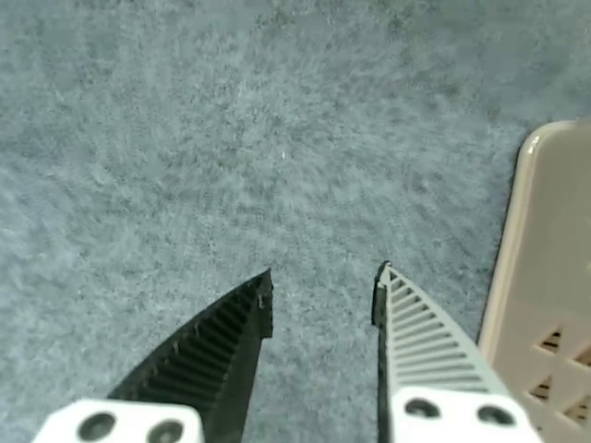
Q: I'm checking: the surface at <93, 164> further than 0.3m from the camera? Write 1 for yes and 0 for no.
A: 0
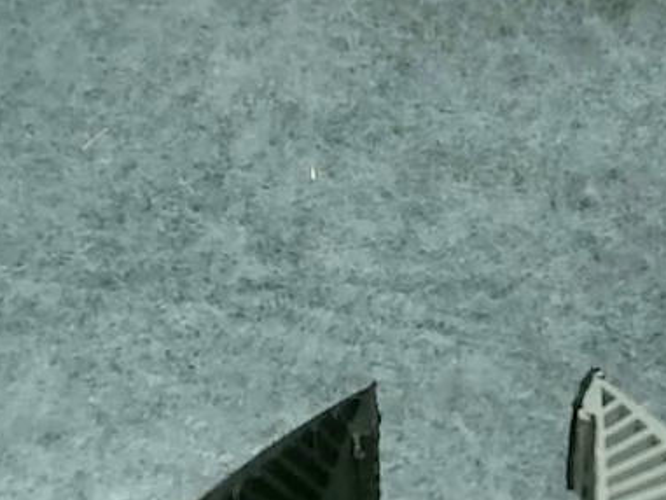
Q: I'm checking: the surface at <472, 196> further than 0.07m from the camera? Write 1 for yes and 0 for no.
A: 1
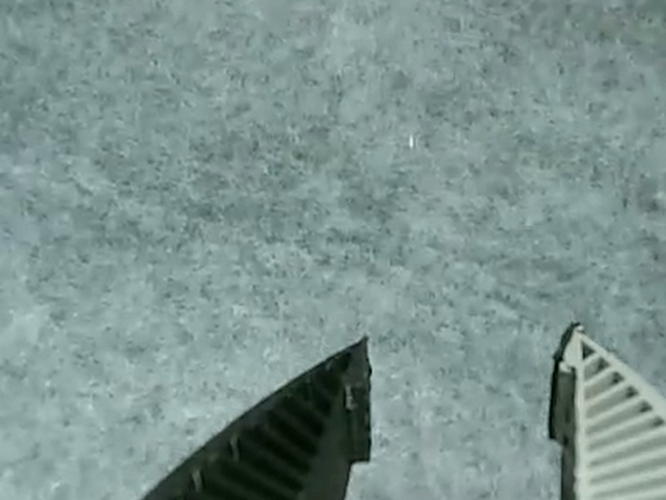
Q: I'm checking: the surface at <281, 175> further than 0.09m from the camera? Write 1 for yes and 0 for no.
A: 1
